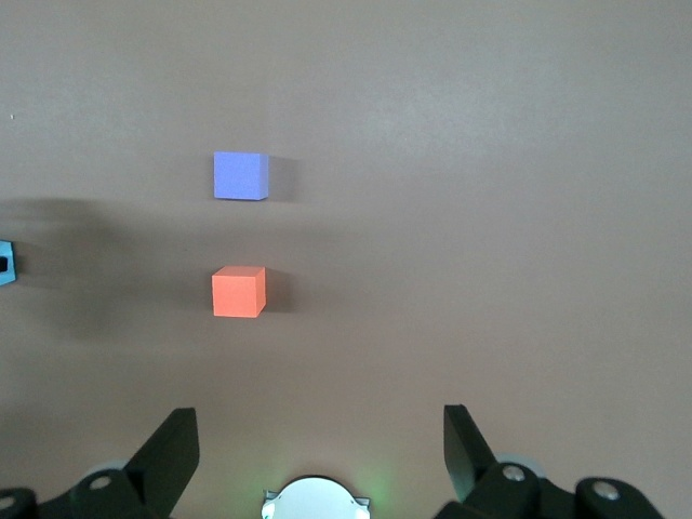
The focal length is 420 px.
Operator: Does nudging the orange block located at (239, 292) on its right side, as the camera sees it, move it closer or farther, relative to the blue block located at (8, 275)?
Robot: Closer.
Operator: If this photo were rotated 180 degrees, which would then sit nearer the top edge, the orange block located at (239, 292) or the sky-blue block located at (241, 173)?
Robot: The orange block.
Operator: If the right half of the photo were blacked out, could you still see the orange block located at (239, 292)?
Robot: Yes.
